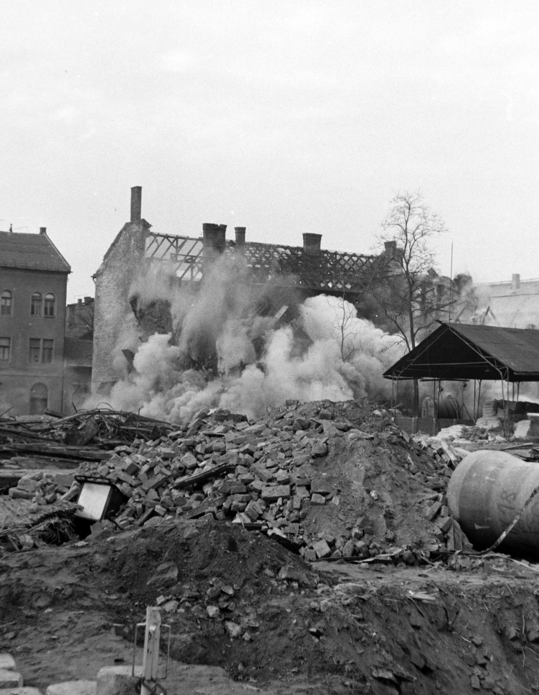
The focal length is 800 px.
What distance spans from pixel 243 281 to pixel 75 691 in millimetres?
32039

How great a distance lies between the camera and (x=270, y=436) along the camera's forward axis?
580 inches

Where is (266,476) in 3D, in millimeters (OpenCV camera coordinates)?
(-43, 2089, 12963)

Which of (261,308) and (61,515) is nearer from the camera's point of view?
(61,515)

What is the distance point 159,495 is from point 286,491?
2076 mm

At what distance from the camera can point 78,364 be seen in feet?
130

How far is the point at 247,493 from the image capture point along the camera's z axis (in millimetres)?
12695

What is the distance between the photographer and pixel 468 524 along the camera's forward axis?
1254cm

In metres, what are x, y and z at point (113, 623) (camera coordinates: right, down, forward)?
(-1.46, 2.59, 7.49)

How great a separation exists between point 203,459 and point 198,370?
2216cm

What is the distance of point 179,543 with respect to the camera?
8.76 meters

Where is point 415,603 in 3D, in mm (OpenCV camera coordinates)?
(1602, 2812, 8748)

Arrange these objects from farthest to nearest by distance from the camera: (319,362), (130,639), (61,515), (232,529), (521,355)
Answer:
(319,362) > (521,355) > (61,515) > (232,529) > (130,639)

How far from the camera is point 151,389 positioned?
36181 mm

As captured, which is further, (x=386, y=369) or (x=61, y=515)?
(x=386, y=369)

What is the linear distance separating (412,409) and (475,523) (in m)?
22.7

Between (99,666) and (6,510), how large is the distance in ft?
13.3

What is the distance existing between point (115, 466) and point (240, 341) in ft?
70.7

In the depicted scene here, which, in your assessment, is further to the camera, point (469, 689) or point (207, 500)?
point (207, 500)

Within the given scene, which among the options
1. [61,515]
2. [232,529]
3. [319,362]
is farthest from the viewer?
[319,362]

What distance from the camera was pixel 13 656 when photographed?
21.5ft

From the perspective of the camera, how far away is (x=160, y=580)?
8274mm

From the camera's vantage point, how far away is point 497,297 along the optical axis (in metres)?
53.3
